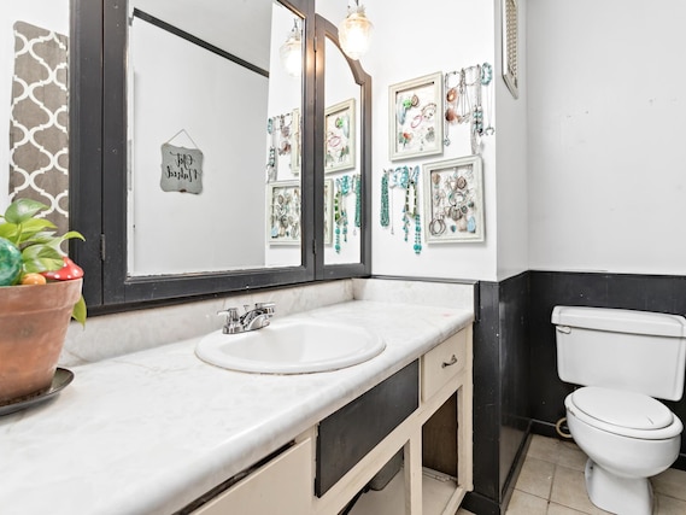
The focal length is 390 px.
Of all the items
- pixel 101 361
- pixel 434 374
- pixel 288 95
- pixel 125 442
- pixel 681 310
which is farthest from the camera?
pixel 681 310

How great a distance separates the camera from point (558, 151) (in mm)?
2046

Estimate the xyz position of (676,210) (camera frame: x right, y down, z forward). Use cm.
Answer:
(151, -21, 179)

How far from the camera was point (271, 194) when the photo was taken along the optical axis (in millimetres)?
1423

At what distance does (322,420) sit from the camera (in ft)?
2.43

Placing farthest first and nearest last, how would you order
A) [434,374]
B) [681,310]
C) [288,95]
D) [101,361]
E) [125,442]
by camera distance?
[681,310]
[288,95]
[434,374]
[101,361]
[125,442]

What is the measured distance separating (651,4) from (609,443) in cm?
196

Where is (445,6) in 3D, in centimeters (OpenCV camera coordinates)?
(43, -104, 163)

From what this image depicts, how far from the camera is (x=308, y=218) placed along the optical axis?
5.03 ft

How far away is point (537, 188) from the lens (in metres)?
2.10

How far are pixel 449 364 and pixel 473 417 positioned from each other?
1.21 ft

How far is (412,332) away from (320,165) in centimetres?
79

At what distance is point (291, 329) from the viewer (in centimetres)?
125

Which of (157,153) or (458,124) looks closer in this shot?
(157,153)

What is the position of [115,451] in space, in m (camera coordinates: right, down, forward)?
(-0.30, 0.25, 0.51)

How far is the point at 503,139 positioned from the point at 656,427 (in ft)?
3.95

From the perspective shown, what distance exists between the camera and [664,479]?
1740 mm

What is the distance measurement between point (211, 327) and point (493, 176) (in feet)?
3.83

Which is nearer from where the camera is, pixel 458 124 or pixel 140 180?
pixel 140 180

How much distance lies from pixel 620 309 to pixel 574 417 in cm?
67

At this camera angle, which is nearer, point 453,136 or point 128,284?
point 128,284

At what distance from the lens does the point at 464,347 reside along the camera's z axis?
4.91 feet

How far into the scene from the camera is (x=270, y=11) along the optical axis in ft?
4.53
